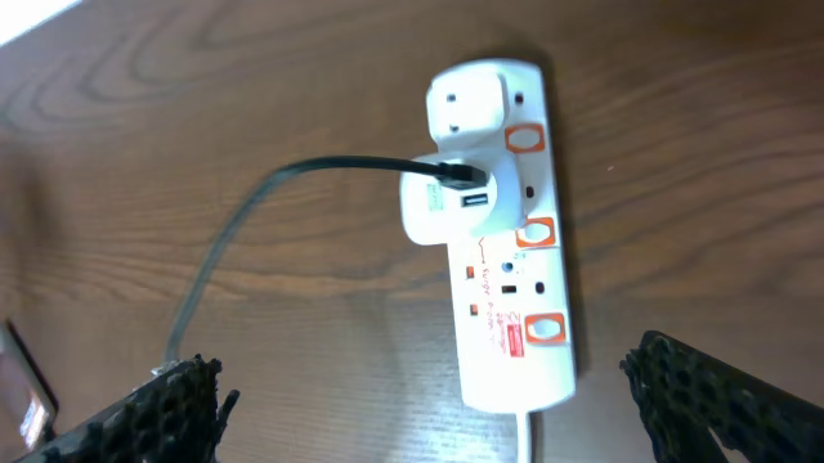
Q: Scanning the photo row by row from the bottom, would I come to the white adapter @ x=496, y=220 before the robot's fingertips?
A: no
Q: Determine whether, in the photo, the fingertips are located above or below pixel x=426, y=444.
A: above
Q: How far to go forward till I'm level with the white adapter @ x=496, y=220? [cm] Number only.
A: 12.6
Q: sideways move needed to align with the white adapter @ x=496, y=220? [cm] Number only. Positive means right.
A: +4.4
